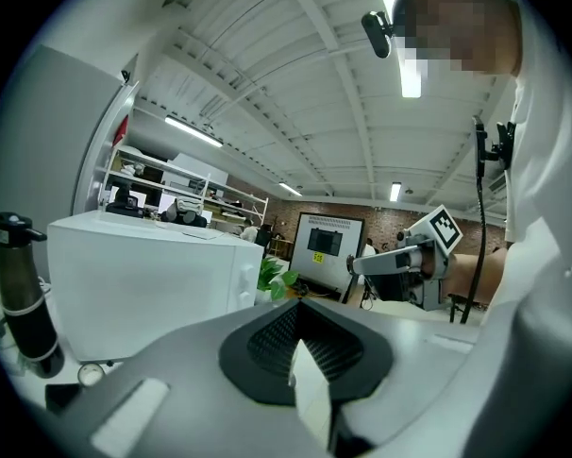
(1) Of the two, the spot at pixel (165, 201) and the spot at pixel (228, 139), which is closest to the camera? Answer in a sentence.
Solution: The spot at pixel (165, 201) is closer.
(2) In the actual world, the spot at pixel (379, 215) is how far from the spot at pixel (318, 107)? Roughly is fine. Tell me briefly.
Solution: About 3.8 meters.
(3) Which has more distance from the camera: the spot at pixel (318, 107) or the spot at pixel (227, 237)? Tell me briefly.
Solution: Looks like the spot at pixel (318, 107).
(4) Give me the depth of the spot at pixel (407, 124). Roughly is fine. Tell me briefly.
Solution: 1.4 meters or so.
